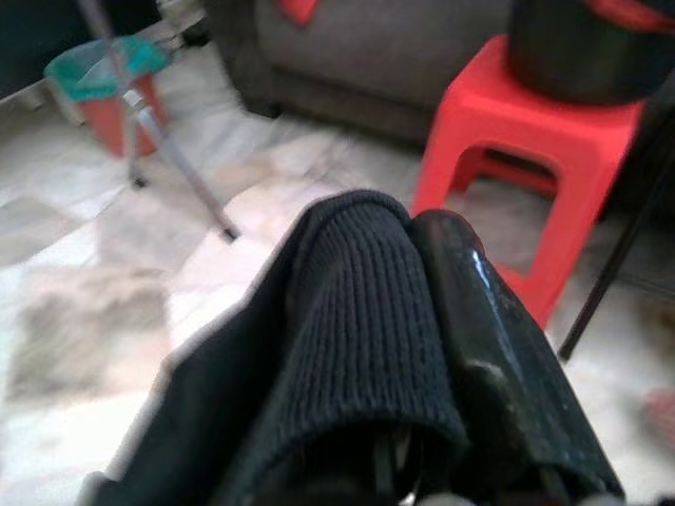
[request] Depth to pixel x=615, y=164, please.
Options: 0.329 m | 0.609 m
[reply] 0.609 m
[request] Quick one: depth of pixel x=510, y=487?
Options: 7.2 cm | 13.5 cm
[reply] 7.2 cm
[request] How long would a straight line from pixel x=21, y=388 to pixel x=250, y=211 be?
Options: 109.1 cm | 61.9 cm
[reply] 61.9 cm
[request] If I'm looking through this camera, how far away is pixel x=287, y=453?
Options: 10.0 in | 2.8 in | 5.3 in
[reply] 2.8 in
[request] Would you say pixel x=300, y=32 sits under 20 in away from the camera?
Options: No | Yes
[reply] No
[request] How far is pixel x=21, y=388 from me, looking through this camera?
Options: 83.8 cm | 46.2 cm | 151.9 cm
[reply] 83.8 cm
